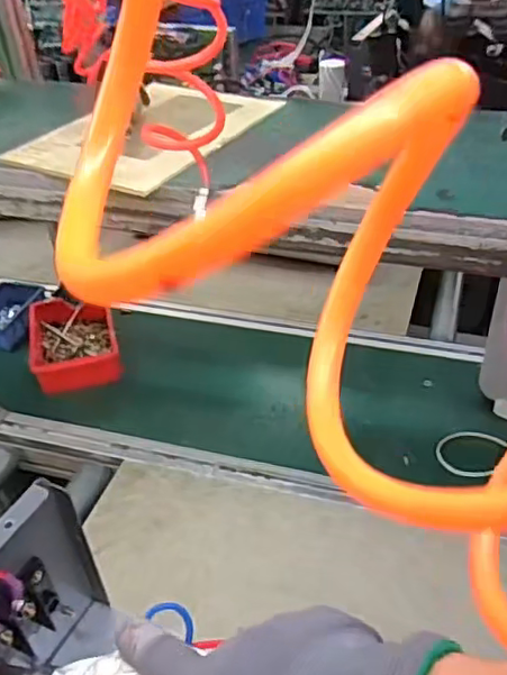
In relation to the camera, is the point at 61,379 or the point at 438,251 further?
the point at 61,379

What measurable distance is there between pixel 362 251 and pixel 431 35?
5.013 feet

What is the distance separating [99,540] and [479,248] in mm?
563

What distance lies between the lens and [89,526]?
825mm

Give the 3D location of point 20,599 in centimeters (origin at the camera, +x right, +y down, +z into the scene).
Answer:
(-13.5, 15.3, 38.0)

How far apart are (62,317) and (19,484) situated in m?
0.30

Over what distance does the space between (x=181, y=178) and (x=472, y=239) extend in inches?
12.01

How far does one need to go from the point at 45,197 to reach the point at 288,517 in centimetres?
48.1

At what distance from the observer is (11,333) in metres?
1.14

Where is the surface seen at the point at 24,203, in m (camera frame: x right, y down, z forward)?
(-0.258, -0.149, 0.763)

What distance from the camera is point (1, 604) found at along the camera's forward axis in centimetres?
37.6

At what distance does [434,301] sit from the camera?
1240mm

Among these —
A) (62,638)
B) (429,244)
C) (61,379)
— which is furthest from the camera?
(61,379)

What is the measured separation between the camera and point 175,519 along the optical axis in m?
0.83

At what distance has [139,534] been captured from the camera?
32.38 inches

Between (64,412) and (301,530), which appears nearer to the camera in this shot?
(301,530)

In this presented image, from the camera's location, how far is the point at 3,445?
973mm

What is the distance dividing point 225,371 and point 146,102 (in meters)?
0.52

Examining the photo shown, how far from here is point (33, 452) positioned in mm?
985

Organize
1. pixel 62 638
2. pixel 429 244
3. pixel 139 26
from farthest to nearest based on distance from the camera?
pixel 429 244
pixel 62 638
pixel 139 26

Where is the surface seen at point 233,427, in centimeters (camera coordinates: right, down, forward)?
(-3.8, 17.4, 124.8)

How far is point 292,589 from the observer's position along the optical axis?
785 mm

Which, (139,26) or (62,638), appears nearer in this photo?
(139,26)
